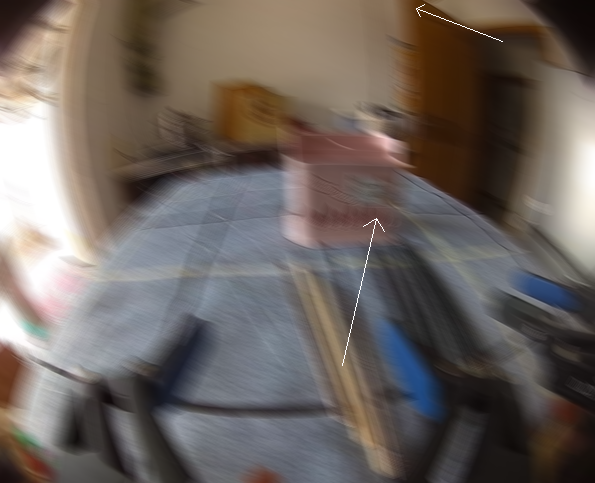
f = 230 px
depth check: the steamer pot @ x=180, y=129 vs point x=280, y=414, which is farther the steamer pot @ x=180, y=129
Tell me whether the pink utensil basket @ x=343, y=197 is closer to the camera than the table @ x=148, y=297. no
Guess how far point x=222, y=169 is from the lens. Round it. about 47 in
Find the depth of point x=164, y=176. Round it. about 49 in
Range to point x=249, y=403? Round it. about 5 in
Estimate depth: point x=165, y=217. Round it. about 15 in
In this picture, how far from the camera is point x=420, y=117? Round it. about 43 in
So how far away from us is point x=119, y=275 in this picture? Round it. about 9 in
